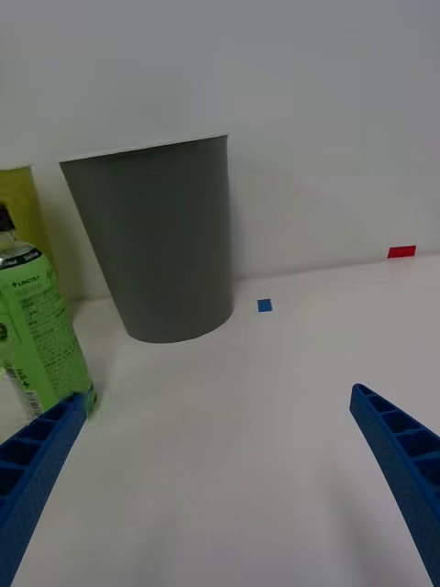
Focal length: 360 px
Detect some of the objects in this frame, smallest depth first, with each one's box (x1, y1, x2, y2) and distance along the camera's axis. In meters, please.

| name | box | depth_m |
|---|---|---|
| green bottle | [0, 204, 95, 417] | 0.295 |
| gray trash bin | [60, 136, 233, 343] | 0.379 |
| blue square sticker | [258, 298, 272, 313] | 0.516 |
| red tape piece | [388, 245, 416, 259] | 0.599 |

